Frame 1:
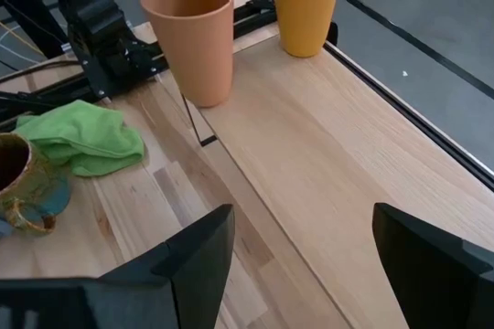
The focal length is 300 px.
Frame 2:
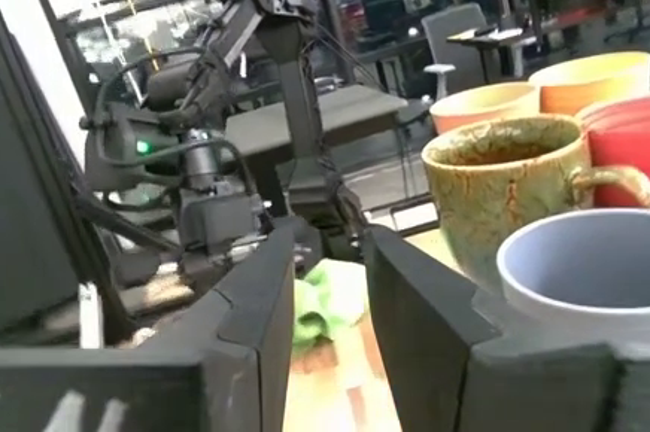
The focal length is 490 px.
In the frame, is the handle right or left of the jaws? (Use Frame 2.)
right
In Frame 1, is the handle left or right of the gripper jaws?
left
